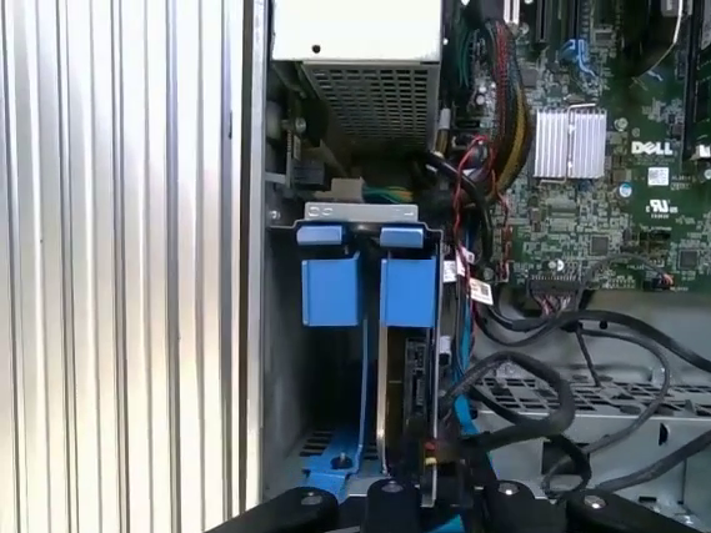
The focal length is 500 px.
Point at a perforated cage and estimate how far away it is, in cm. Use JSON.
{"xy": [381, 105], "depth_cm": 22.4}
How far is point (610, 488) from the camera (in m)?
0.240
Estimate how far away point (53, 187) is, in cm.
35.5
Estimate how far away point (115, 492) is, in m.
0.363
